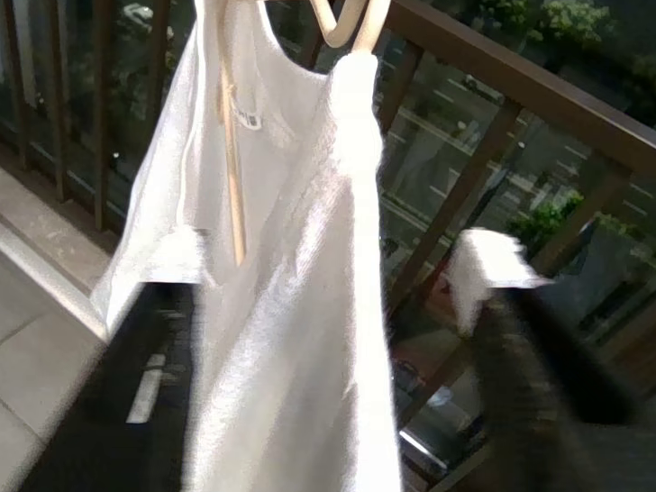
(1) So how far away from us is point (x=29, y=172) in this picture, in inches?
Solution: ~52.5 in
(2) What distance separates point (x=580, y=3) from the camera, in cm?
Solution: ~57.8 cm
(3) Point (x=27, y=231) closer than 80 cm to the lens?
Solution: No
